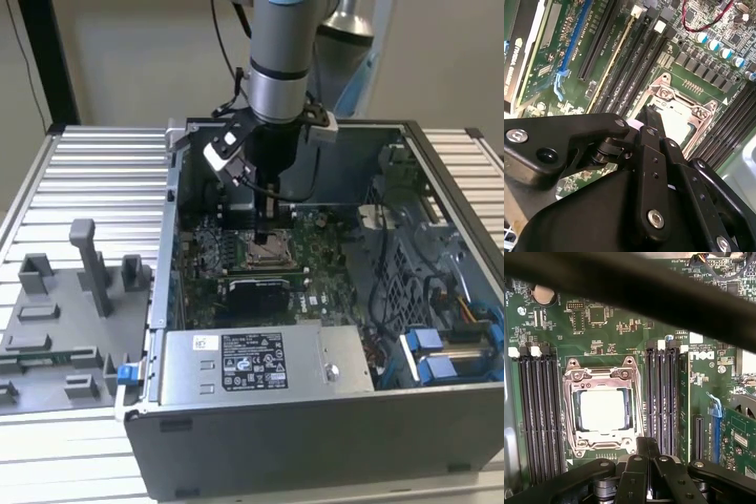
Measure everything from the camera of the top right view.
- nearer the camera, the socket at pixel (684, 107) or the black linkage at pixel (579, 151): The black linkage.
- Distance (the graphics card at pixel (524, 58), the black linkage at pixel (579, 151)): 0.067 m.
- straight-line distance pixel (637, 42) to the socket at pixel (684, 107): 0.076 m.
